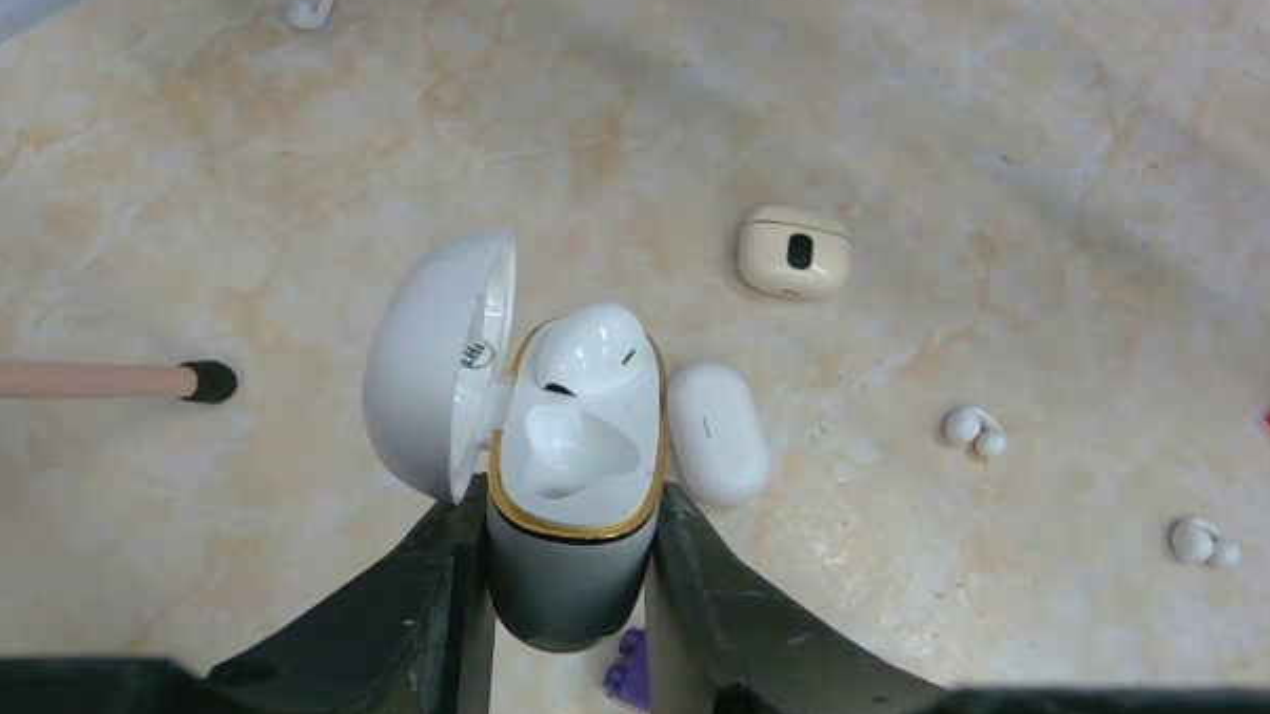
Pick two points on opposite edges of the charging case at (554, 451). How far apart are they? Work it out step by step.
Actual size ~ 5.1 cm
Edges: (416, 265), (644, 571)
Apparent size = sqrt((644 - 416)**2 + (571 - 265)**2) = 382 px
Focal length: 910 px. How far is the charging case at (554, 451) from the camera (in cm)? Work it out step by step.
Depth = focal length * actual size / apparent size = 910 * 5.1 / 382 = 12.1 cm
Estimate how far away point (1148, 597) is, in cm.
41.0
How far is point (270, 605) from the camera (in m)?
0.390
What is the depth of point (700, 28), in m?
0.509
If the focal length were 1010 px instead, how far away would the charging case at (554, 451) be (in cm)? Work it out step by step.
Depth = focal length * actual size / apparent size = 1010 * 5.1 / 382 = 13.5 cm
